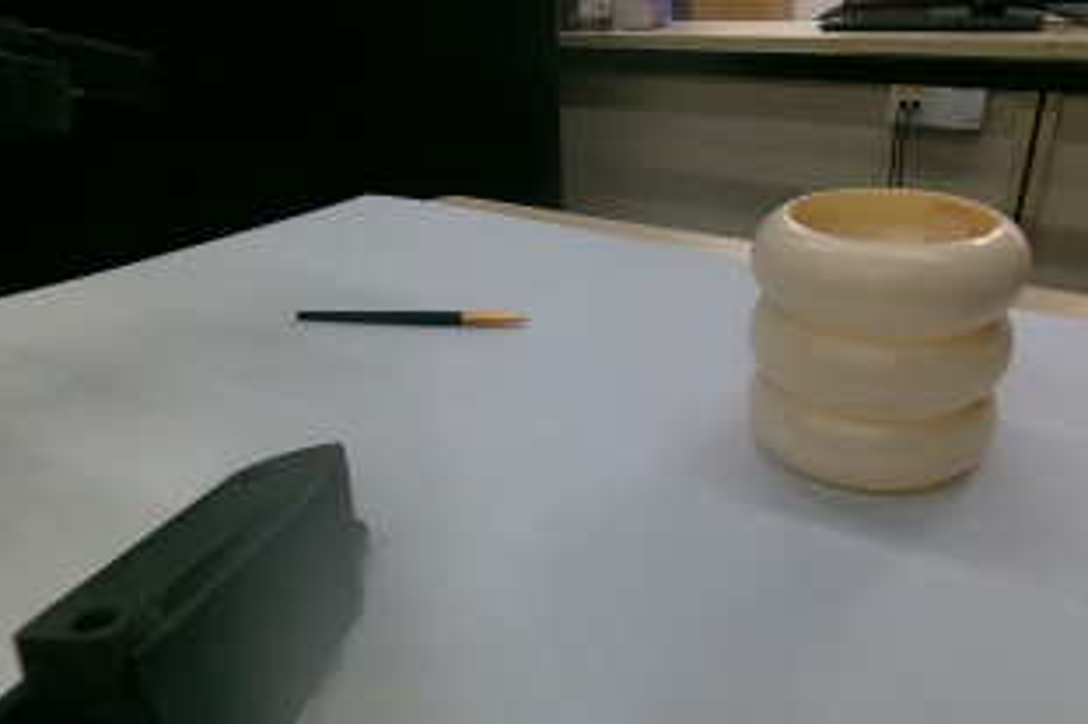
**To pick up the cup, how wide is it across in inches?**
Approximately 3.8 in.

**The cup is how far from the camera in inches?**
Looks like 10.5 in.

